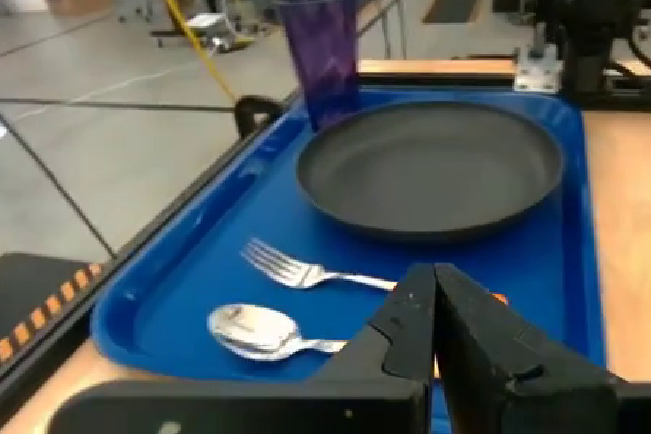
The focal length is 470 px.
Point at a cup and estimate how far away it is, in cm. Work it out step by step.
Position in the image: (317, 9)
Opposite edges: (293, 63), (356, 44)
Span in the image = √((356 − 293)² + (63 − 44)²) = 66 px
Actual span ≈ 7.6 cm
Distance = focal length × actual span ÷ span in the image = 470 × 7.6 ÷ 66 = 54.1 cm
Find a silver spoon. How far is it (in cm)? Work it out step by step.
Position in the image: (256, 330)
Opposite edges: (267, 360), (283, 313)
Span in the image = √((283 − 267)² + (360 − 313)²) = 50 px
Actual span ≈ 3.4 cm
Distance = focal length × actual span ÷ span in the image = 470 × 3.4 ÷ 50 = 32.0 cm
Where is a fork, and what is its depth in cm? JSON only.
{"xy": [298, 273], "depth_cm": 38.0}
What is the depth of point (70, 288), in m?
1.730
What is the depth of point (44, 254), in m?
1.961
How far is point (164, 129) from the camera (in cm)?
290.2
